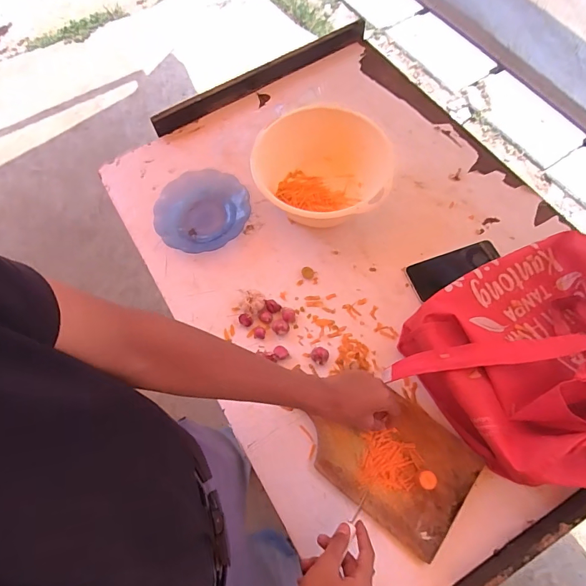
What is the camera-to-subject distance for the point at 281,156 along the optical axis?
2.621ft

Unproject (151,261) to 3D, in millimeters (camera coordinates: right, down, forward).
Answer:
(-271, -61, 751)

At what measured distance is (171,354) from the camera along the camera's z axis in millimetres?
354

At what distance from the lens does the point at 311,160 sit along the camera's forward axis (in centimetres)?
81.5

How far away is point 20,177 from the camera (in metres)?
1.839

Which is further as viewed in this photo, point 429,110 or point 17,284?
point 429,110

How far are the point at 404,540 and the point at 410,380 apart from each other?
22.3 cm

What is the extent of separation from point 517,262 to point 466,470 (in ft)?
1.032

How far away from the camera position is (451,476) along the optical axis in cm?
57.4

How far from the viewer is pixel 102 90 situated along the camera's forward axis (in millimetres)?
2158

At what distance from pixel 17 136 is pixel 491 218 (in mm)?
2404

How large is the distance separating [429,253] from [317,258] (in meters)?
0.201

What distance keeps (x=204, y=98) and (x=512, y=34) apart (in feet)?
2.319

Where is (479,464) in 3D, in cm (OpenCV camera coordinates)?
(26.6, 24.6, 58.1)

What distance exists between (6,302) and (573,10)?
3.358 ft

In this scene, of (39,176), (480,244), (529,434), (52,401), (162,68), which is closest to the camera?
(52,401)

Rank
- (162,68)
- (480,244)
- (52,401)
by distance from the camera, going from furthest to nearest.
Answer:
(162,68) > (480,244) > (52,401)

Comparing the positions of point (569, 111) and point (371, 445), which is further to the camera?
point (569, 111)

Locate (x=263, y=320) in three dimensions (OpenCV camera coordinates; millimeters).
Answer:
(-51, 47, 684)

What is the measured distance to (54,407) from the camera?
0.229 m

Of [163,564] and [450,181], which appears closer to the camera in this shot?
[163,564]

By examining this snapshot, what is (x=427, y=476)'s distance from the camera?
0.546 meters

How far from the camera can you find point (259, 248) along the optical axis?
762 mm
